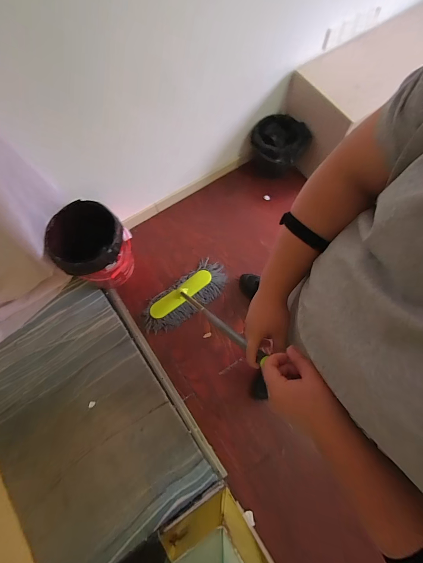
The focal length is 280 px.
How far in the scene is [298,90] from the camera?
4.910ft

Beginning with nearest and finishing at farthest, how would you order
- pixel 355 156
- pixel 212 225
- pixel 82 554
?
pixel 355 156 < pixel 82 554 < pixel 212 225

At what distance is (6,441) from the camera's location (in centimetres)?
131.2

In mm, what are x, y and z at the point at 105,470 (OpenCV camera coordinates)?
(-474, 848, 1252)

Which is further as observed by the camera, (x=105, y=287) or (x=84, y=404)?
(x=105, y=287)

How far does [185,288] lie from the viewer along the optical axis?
149.8cm

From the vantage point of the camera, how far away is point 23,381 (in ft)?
4.597

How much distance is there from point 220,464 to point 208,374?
38.7 centimetres

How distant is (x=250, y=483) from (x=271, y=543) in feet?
0.820

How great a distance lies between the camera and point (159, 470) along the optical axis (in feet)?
4.128

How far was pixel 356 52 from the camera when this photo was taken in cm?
154.1

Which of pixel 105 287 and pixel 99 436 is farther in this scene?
pixel 105 287

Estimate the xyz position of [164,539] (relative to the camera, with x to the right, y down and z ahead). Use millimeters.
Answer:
(-195, 1074, 1164)

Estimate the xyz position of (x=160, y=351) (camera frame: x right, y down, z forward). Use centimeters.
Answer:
(-26.1, 36.1, 143.7)

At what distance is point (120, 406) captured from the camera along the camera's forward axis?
1.357m

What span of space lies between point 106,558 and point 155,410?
578mm

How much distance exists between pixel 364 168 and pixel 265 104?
1.462m

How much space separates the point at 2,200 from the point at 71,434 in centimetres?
106.7

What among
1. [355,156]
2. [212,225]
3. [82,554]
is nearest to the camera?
[355,156]

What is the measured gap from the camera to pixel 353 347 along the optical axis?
0.303 m

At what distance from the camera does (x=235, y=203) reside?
1757mm

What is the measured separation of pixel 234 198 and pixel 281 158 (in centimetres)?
35.2
